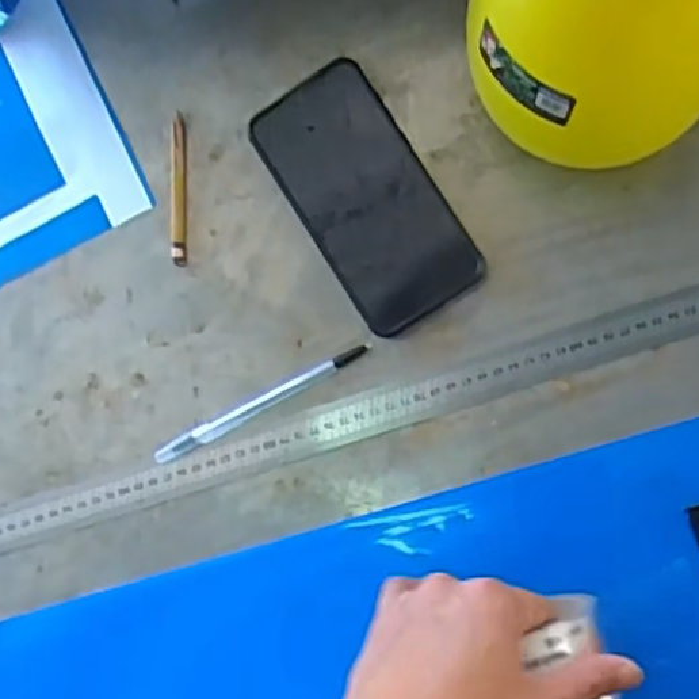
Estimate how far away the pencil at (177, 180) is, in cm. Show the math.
Opposite edges: (179, 111), (178, 265)
Actual span across the line of sight ~ 9.9 cm
Span in pixels = sqrt((179 - 178)**2 + (265 - 111)**2) = 154 px
Focal length ~ 890 px
Depth = focal length * actual span / span in pixels = 890 * 9.9 / 154 = 57.2 cm
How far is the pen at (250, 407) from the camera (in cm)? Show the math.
Opposite edges: (154, 459), (369, 350)
Actual span across the line of sight ~ 15.1 cm
Span in pixels = sqrt((369 - 154)**2 + (459 - 350)**2) = 241 px
Depth = focal length * actual span / span in pixels = 890 * 15.1 / 241 = 55.8 cm
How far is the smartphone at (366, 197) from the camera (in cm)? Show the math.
Opposite edges: (292, 87), (436, 310)
Actual span across the line of sight ~ 16.4 cm
Span in pixels = sqrt((436 - 292)**2 + (310 - 87)**2) = 265 px
Depth = focal length * actual span / span in pixels = 890 * 16.4 / 265 = 55.1 cm
